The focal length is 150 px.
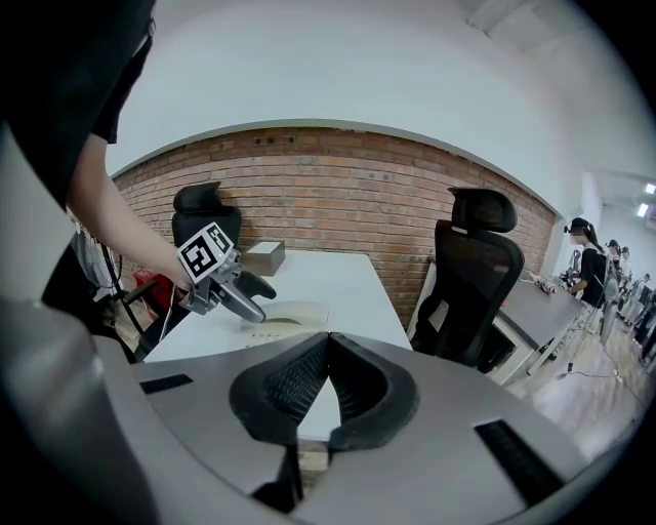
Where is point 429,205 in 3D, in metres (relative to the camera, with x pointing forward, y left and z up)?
(0.844, -0.647, 0.331)

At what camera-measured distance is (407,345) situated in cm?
32.3

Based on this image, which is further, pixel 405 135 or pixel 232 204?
pixel 232 204

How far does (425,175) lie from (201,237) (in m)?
1.090

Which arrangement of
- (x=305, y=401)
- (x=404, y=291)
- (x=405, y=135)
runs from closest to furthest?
(x=305, y=401), (x=405, y=135), (x=404, y=291)

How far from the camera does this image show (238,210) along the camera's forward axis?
2.576ft

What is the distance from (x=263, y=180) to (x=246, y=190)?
0.124 m

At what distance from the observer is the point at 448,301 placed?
0.637m

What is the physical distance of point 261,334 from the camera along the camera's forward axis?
0.958ft

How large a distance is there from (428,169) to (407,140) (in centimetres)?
21.6

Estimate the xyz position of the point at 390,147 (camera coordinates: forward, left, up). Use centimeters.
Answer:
(73.3, -35.5, 63.0)

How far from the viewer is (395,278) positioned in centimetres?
102.5

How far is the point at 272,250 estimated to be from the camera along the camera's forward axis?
0.612 meters

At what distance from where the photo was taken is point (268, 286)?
345mm

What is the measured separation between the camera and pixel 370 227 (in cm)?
90.1

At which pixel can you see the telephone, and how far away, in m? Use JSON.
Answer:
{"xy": [287, 316], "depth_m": 0.331}

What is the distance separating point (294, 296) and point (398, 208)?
771mm

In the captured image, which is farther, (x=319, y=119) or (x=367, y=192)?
(x=367, y=192)
